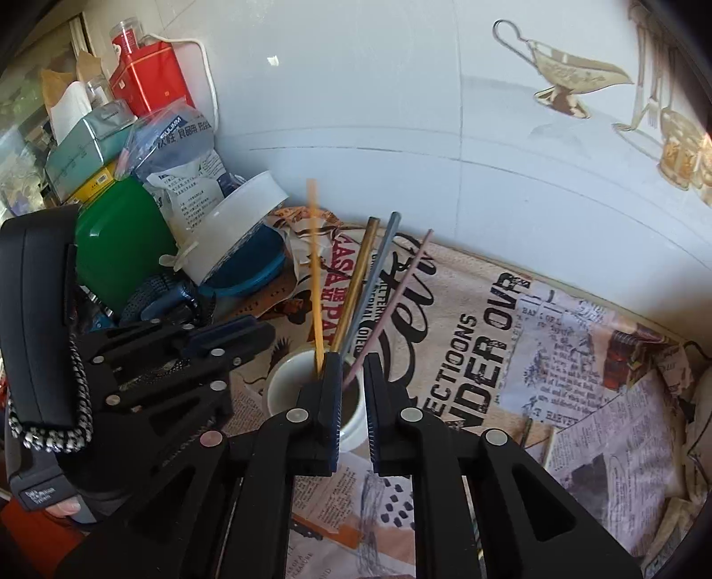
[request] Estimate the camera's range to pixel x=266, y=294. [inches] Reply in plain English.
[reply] The z-distance from the camera to pixel x=266, y=294 is 14.8 in.
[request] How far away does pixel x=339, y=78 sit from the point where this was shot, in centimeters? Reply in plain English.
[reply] Looking through the camera, pixel x=339, y=78 is about 22.9 cm away.
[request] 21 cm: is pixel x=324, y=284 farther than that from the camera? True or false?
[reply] True.
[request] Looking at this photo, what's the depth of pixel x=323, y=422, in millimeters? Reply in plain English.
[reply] The z-distance from the camera to pixel x=323, y=422 is 72 mm.
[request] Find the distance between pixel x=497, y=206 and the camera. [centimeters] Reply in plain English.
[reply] Pixel x=497, y=206 has a depth from the camera of 26.0 cm.
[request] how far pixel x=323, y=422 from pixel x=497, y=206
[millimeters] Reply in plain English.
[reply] The Euclidean distance from pixel x=323, y=422 to pixel x=497, y=206 measures 288 mm.
